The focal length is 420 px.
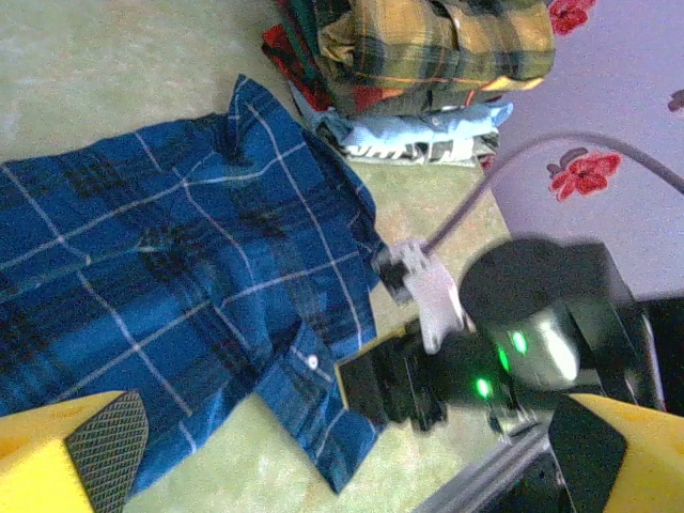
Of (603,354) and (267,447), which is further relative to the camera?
(267,447)

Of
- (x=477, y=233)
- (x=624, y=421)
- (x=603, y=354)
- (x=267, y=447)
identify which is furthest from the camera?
(x=477, y=233)

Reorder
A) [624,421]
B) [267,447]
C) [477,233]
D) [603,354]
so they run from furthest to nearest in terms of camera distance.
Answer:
[477,233] > [267,447] > [603,354] > [624,421]

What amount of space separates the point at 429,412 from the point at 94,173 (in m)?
0.329

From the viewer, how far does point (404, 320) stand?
1.763 feet

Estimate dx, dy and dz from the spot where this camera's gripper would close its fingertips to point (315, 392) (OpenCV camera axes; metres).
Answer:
(-0.027, 0.104, 0.315)

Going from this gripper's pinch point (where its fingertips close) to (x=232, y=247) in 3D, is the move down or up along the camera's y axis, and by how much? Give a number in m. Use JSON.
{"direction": "up", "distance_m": 0.038}

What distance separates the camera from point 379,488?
1.410 feet

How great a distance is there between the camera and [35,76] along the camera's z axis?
0.376 metres

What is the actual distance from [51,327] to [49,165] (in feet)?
0.428

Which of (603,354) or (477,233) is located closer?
(603,354)

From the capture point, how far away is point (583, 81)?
70.4 cm

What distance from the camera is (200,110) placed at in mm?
468

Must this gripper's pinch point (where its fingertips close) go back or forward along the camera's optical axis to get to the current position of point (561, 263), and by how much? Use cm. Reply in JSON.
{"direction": "forward", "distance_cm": 10.3}

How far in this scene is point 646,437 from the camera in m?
0.068

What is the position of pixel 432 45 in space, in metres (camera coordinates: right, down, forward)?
(0.097, -0.227, 0.448)

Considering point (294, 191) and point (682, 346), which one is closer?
point (682, 346)

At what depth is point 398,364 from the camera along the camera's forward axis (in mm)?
295

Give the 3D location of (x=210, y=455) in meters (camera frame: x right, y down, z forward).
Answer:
(-0.111, 0.167, 0.349)

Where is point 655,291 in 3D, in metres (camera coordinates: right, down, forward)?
(0.502, 0.056, 0.665)

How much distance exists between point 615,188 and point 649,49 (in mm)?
210

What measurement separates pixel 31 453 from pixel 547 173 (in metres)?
0.842

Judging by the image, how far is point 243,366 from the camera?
1.234 ft

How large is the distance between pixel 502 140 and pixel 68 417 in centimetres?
86.8

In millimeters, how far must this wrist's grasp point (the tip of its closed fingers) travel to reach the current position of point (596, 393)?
189

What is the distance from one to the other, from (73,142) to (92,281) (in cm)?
13.8

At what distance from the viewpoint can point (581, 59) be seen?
701 millimetres
